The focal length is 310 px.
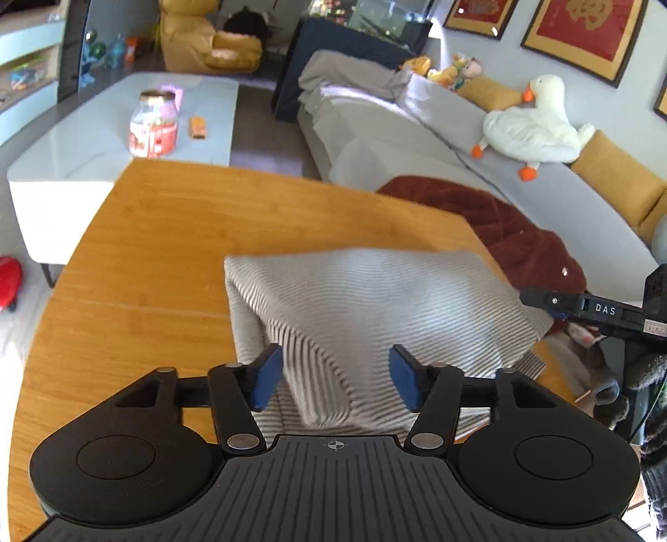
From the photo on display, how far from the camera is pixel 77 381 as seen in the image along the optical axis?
0.15 meters

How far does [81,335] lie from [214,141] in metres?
0.69

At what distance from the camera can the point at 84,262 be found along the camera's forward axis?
219 mm

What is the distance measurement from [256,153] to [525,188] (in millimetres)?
1383

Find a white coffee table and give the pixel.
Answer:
(125, 137)

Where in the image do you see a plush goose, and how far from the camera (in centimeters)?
(537,125), 99.8 centimeters

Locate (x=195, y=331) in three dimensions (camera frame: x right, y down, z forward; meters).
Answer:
(-0.109, 0.044, 0.224)

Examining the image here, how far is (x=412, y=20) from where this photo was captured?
185.0 cm

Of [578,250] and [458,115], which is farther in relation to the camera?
[458,115]

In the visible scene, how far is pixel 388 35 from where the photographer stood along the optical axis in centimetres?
193.8

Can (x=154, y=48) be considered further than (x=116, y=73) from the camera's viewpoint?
Yes

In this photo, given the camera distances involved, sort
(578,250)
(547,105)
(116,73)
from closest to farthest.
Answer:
1. (578,250)
2. (547,105)
3. (116,73)

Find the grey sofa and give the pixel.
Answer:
(500, 166)

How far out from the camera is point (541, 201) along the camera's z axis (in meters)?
0.99

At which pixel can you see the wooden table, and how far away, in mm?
[166,233], 285 mm

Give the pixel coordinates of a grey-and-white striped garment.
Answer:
(375, 304)

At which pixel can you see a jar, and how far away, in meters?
[154,123], 0.525 meters

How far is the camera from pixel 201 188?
1.177 feet

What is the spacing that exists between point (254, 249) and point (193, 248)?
0.06 meters

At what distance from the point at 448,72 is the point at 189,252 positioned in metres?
2.12

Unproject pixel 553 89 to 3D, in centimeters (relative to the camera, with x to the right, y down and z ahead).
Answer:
(101.1, -86.0, 98.4)

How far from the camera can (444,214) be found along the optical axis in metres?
0.55

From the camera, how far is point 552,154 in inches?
36.70
